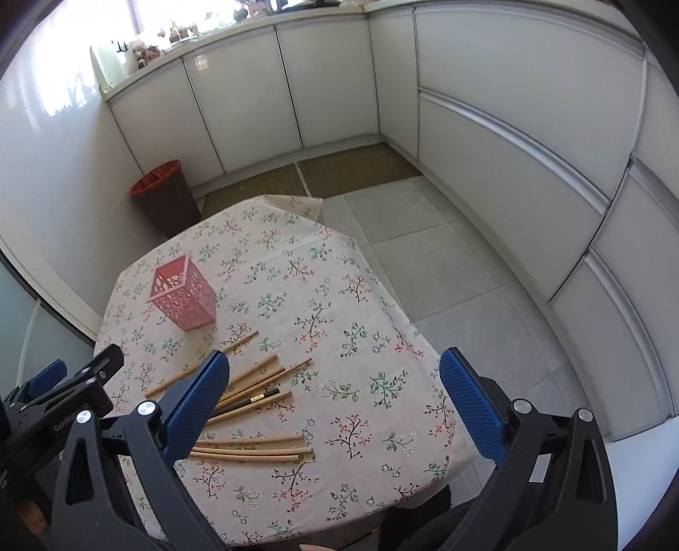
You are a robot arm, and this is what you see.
Give the depth of the spot at 218,327 relative to the camera. [centimeters] Leave out the unit.
39
Give the depth of the spot at 363,218 relative to the camera. [centimeters] Leave out the unit.
90
Give the depth of the spot at 386,457 relative to the camera. [centimeters] Leave out the unit.
25
